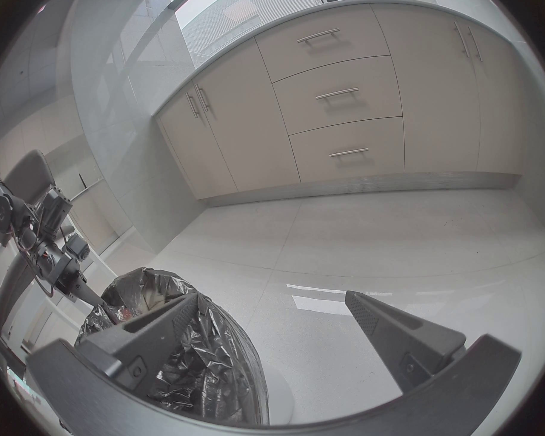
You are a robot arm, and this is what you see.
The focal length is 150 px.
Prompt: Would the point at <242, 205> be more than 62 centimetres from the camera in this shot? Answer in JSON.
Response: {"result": true}

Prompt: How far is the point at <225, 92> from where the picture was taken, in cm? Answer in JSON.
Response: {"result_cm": 55.5}

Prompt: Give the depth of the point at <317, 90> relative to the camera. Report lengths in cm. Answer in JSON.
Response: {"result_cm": 44.9}

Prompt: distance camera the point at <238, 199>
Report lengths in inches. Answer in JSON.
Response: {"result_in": 39.6}

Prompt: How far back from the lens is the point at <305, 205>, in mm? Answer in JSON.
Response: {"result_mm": 755}

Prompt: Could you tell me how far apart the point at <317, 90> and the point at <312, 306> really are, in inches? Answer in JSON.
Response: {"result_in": 27.1}

